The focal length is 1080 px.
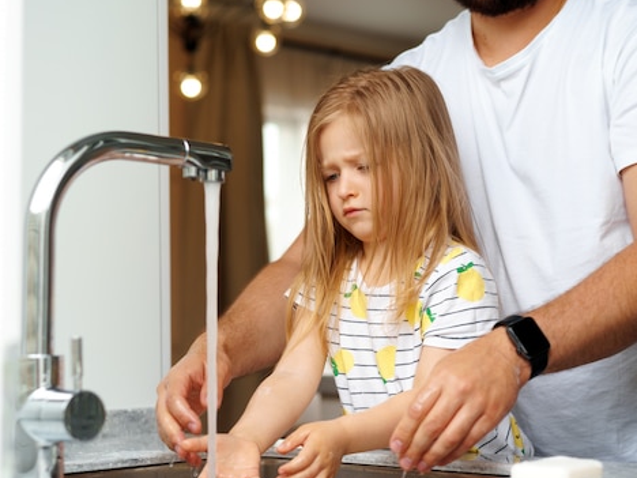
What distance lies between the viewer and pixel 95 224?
61.3 inches

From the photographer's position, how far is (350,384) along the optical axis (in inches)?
61.1

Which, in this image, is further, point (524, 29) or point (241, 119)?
point (241, 119)

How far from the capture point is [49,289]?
0.89 m

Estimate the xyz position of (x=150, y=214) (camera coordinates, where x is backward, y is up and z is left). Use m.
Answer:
(-1.68, 0.04, 0.26)

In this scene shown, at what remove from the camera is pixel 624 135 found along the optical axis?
1457mm

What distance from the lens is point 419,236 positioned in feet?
5.01

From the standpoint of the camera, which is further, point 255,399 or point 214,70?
point 214,70

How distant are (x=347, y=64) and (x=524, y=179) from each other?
510 cm

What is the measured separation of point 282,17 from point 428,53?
2550 mm

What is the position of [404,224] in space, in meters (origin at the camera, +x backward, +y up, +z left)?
(-1.53, 0.02, -0.12)

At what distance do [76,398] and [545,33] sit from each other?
3.28 feet

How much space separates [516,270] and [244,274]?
14.2ft

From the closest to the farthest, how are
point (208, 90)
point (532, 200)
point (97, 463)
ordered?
point (97, 463), point (532, 200), point (208, 90)

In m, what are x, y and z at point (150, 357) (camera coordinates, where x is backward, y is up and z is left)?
(-1.65, -0.18, 0.26)

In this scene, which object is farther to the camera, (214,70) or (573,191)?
(214,70)

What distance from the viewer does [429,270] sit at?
58.5 inches

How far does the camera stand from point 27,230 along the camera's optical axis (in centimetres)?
89

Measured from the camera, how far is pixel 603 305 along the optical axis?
4.03 ft

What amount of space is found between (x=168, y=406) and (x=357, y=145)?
46 centimetres

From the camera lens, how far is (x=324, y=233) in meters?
1.64

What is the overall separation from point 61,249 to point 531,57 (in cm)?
73

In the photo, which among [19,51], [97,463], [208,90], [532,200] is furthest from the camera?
[208,90]
